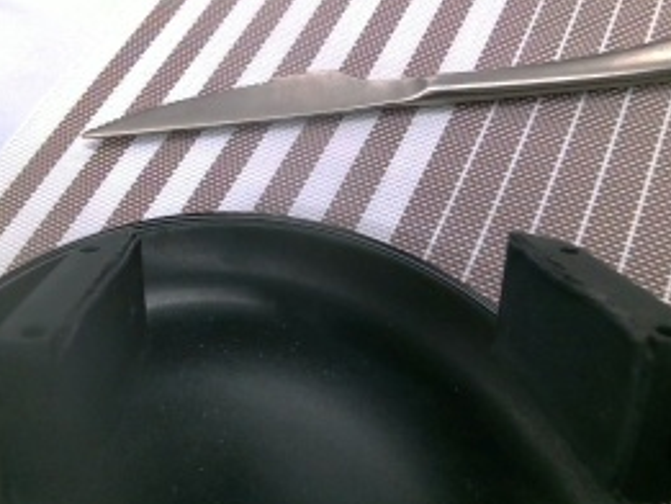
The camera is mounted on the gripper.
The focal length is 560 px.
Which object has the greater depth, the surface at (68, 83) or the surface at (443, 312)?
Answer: The surface at (68, 83)
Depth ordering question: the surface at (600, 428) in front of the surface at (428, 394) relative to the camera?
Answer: Yes
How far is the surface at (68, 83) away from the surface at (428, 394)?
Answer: 18.3 centimetres
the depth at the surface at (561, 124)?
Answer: 19.1 centimetres
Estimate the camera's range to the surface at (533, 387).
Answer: 9.5 centimetres
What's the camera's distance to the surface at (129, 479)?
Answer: 14.3 centimetres
